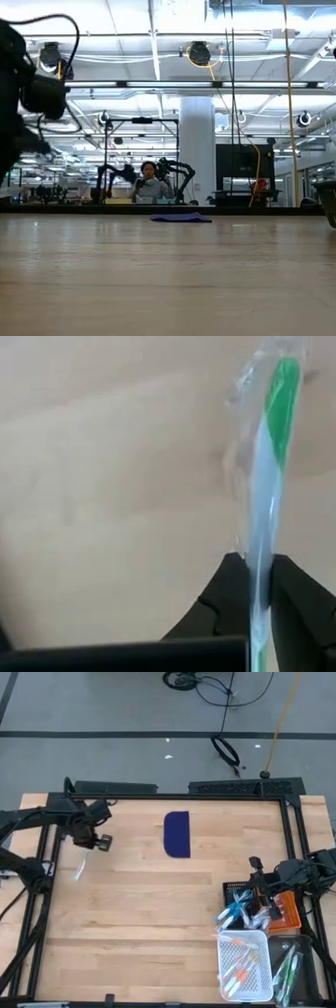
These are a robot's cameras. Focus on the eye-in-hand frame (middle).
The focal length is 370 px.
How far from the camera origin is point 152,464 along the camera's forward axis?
0.134m

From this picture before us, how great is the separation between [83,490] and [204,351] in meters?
0.067

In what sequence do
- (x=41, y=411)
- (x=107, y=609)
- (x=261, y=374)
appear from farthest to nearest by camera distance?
(x=107, y=609), (x=41, y=411), (x=261, y=374)

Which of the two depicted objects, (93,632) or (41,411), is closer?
(41,411)

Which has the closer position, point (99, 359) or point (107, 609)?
point (99, 359)

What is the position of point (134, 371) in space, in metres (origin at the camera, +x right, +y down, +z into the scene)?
(-0.010, -0.043, 0.123)

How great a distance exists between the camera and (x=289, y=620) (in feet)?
0.241

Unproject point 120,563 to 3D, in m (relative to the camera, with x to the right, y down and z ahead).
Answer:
(-0.019, 0.024, 0.153)

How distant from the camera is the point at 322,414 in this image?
11.4 cm

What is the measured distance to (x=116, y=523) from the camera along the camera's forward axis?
14.6cm

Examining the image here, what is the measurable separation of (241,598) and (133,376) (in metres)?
0.083

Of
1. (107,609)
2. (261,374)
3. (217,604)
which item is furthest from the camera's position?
(107,609)

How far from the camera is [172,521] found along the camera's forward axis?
0.141 metres

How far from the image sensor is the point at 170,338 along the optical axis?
0.117 m

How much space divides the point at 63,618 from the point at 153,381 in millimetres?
109

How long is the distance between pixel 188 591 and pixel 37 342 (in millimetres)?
104

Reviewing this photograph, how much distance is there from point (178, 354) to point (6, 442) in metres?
0.071

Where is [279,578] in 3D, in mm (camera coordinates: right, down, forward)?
(26, 18, 85)

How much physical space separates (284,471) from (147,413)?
0.050m

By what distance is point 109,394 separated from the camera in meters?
0.128

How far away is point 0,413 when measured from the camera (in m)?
0.140

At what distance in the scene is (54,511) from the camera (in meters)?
0.151

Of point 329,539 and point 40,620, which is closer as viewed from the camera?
point 329,539
